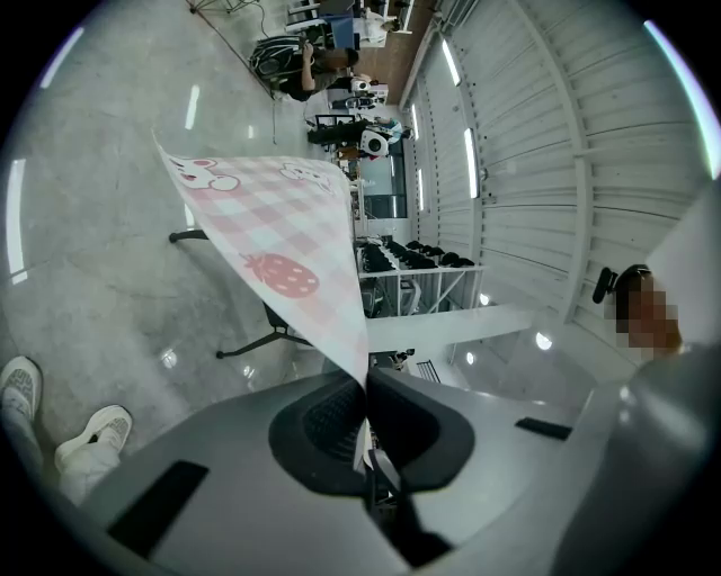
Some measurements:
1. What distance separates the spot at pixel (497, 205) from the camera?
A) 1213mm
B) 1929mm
B
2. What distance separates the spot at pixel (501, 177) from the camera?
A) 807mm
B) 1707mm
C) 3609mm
B
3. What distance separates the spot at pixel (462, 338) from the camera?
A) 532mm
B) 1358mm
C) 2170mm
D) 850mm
B
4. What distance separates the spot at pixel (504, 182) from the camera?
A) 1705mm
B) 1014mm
A
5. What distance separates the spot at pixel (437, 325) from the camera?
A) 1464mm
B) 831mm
A
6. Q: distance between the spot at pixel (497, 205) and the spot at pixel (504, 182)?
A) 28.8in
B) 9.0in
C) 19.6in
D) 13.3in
D
